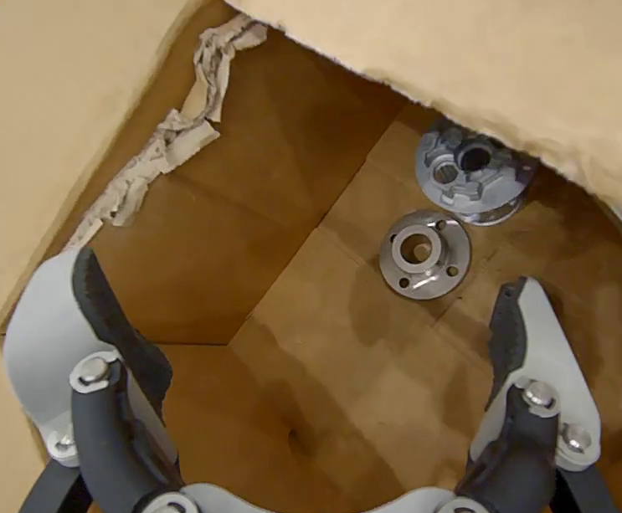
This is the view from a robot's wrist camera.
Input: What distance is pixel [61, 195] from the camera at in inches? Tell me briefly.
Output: In camera coordinates, pixel [61, 195] has a depth of 6.9 in.
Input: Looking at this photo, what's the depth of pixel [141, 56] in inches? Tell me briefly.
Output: Pixel [141, 56] sits 6.5 in from the camera.
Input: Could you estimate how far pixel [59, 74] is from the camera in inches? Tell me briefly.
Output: Pixel [59, 74] is at a depth of 7.2 in.
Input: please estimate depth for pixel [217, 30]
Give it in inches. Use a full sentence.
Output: Seen from the camera, pixel [217, 30] lies at a depth of 6.6 in.
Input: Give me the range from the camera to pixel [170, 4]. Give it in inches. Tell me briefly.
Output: Pixel [170, 4] lies at roughly 6.4 in from the camera.
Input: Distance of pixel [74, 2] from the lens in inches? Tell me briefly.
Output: The camera depth at pixel [74, 2] is 7.2 in.
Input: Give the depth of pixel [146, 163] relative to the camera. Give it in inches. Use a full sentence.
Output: In this image, the depth of pixel [146, 163] is roughly 7.1 in.
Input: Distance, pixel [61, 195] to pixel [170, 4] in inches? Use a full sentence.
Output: Measured point to point, pixel [61, 195] and pixel [170, 4] are 3.7 in apart.
